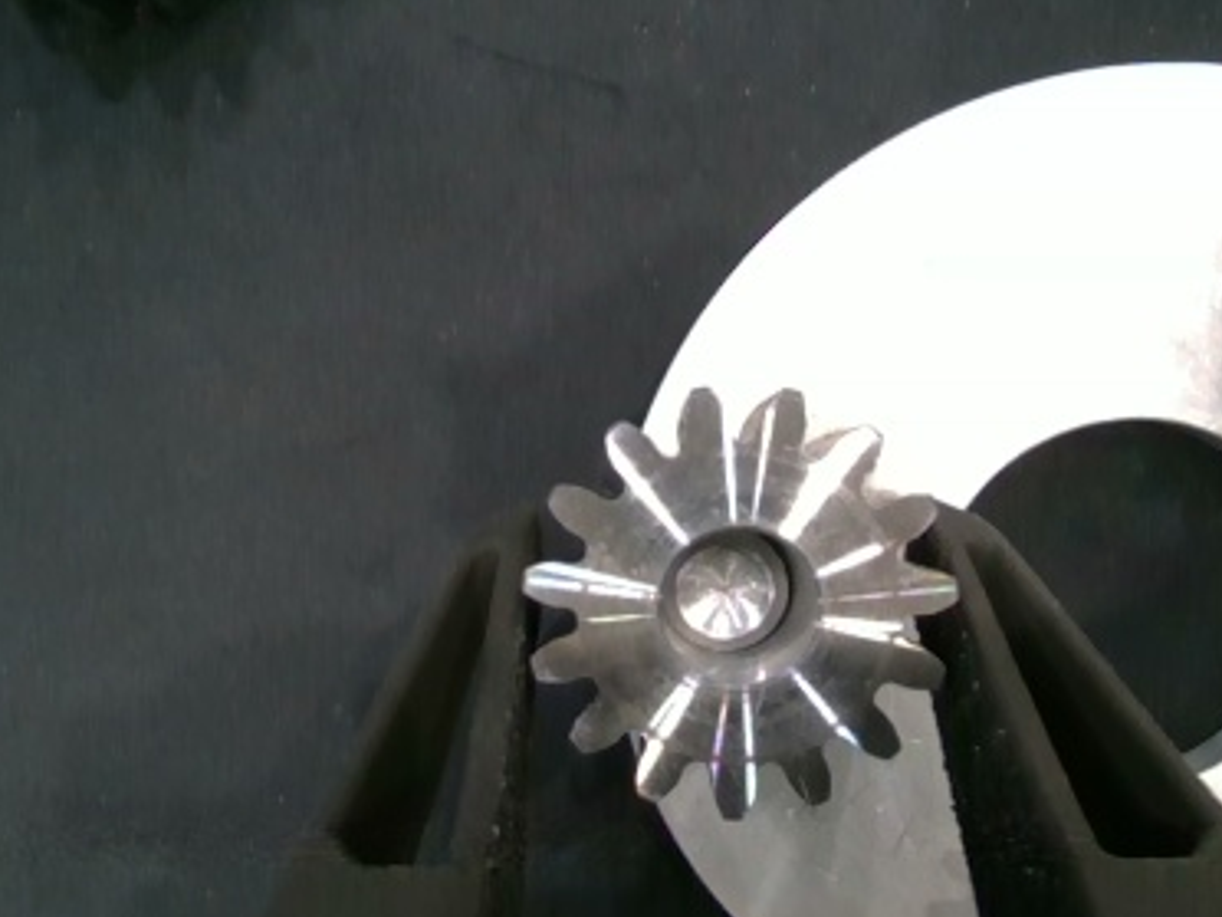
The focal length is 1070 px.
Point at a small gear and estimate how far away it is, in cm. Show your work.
Pixel: (744, 589)
Edges: (699, 762), (792, 392)
Apparent span = sqrt((792 - 699)^2 + (762 - 392)^2) = 382 px
Actual span: about 3.7 cm
Depth = focal length * actual span / apparent span = 1070 * 3.7 / 382 = 10.4 cm
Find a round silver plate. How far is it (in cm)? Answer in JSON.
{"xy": [990, 304], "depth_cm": 13.4}
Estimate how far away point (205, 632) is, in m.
0.161
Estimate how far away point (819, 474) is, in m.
0.102
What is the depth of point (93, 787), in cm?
16.7
